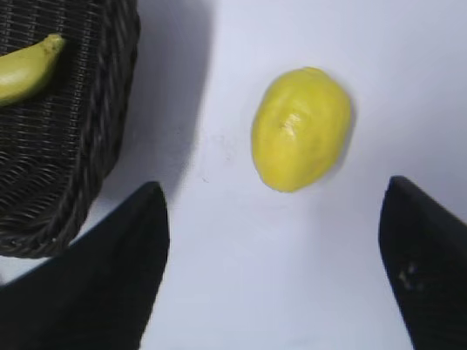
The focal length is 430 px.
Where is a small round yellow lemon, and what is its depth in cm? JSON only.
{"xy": [301, 129], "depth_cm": 26.9}
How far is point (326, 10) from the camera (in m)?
0.31
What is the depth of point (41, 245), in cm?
24.6
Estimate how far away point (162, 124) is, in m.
0.34
